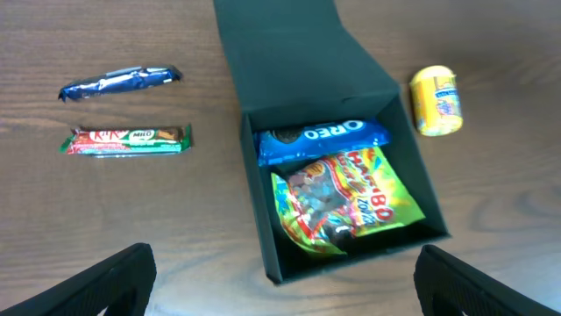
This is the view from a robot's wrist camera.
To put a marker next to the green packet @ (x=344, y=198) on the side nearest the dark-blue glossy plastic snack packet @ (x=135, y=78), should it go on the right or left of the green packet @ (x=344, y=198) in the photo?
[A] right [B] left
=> B
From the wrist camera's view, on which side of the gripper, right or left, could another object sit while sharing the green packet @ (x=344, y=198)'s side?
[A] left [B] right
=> B
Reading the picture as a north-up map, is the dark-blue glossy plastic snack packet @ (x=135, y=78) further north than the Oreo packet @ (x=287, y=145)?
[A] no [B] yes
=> B
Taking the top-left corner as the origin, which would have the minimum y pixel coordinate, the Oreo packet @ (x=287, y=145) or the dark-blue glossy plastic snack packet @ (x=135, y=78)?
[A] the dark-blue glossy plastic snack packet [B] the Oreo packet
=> A
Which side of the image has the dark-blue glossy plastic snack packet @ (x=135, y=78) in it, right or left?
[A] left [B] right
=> A
